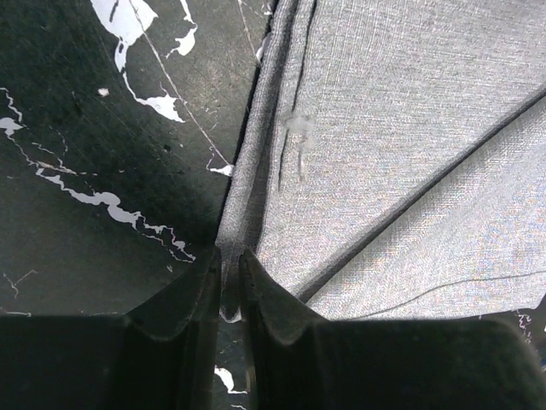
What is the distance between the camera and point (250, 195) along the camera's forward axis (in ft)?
0.470

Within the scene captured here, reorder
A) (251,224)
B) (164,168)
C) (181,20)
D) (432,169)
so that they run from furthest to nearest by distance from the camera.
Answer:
(432,169)
(251,224)
(164,168)
(181,20)

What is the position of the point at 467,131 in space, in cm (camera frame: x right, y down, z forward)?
(8.8, -3.3, 17.8)

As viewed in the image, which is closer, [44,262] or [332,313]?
[44,262]

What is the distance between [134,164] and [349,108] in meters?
0.082

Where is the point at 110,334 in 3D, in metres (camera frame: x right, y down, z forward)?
(-0.015, 0.012, 0.032)

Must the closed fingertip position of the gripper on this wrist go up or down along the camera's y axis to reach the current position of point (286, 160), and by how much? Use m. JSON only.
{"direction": "up", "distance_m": 0.036}

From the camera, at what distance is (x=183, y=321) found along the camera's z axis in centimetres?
7.4

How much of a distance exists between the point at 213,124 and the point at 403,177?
0.312 ft

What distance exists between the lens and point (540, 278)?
0.258 m

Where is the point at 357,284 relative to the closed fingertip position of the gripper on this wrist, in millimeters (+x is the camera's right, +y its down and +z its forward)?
(59, 20, 36)

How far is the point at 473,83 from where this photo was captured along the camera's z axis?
164mm

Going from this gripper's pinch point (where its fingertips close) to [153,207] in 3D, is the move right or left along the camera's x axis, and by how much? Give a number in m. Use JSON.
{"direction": "left", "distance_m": 0.025}

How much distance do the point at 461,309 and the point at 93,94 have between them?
0.234m

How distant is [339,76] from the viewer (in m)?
0.134

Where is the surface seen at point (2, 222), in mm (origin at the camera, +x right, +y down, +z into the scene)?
(-87, 6, 109)

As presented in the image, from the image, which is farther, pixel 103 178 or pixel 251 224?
pixel 251 224

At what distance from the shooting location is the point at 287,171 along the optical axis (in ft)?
0.472

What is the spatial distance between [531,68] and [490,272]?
120mm

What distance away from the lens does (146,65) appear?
0.348ft

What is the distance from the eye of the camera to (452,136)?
6.90 inches

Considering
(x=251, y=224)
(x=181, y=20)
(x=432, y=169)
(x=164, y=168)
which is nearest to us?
(x=181, y=20)

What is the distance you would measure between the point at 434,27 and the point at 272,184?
82mm

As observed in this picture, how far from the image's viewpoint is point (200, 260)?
123 mm

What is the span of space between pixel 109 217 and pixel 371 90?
0.351 feet

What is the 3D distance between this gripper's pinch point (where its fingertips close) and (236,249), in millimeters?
6

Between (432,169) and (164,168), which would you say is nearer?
(164,168)
